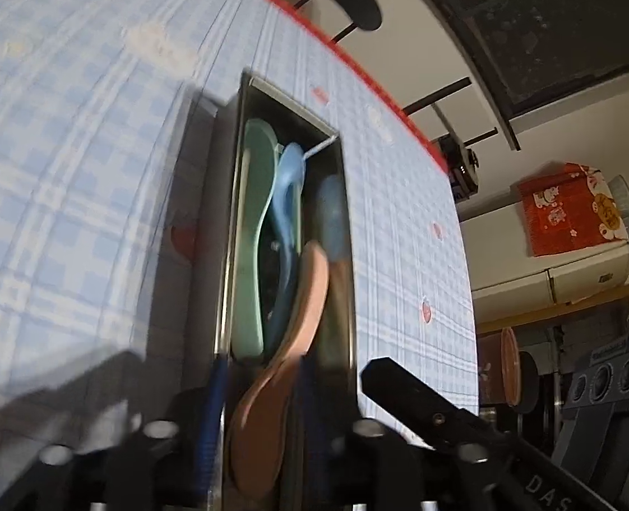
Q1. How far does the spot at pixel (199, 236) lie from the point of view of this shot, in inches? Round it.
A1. 7in

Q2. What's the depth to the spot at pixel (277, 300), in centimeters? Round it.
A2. 19cm

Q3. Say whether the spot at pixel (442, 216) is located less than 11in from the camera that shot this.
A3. No

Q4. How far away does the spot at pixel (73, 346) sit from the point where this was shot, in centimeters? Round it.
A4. 12cm

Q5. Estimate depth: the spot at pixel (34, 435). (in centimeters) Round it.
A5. 9cm

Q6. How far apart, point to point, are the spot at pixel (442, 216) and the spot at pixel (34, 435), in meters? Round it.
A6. 0.57m

